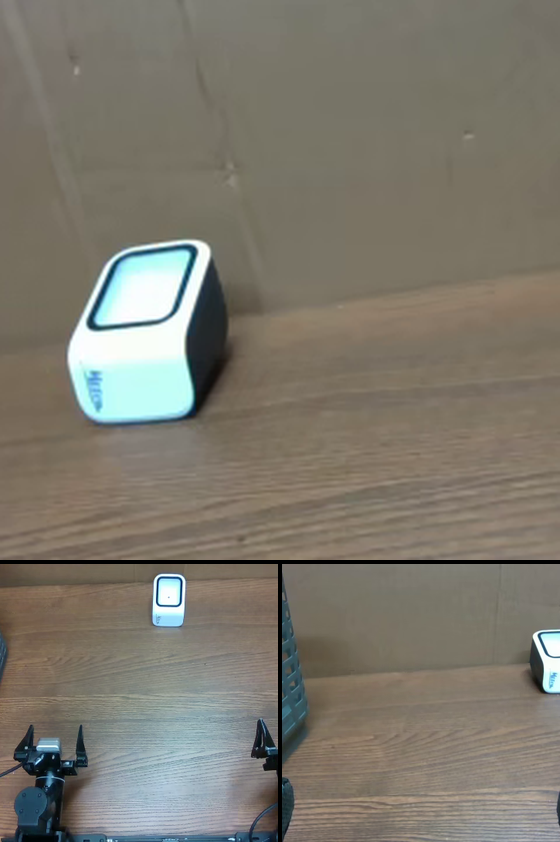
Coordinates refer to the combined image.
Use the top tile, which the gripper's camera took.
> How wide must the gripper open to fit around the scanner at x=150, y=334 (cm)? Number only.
11.3
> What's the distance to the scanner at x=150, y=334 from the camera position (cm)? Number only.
52.1
